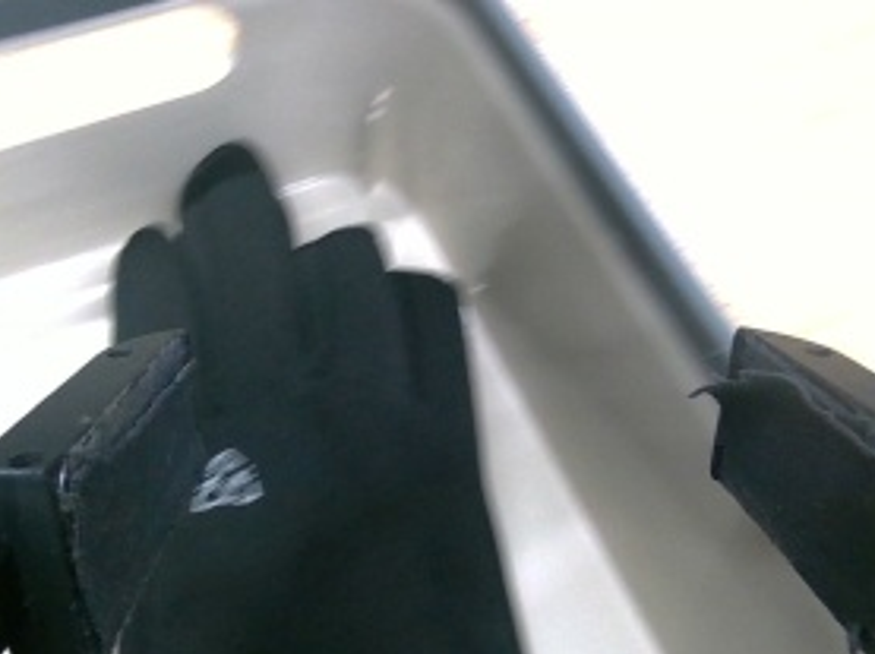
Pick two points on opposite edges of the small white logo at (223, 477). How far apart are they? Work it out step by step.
Real span ≈ 1.5 cm
Edges: (220, 454), (227, 504)
Apparent span = √((227 − 220)² + (504 − 454)²) = 50 px
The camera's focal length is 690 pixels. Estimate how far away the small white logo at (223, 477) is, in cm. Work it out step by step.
Depth = focal length × real span / apparent span = 690 × 1.5 / 50 = 20.7 cm
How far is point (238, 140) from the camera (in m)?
0.225
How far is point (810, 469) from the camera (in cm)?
8.4
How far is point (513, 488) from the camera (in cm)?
21.3
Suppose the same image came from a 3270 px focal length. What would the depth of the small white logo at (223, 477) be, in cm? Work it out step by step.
Depth = focal length × real span / apparent span = 3270 × 1.5 / 50 = 98.1 cm
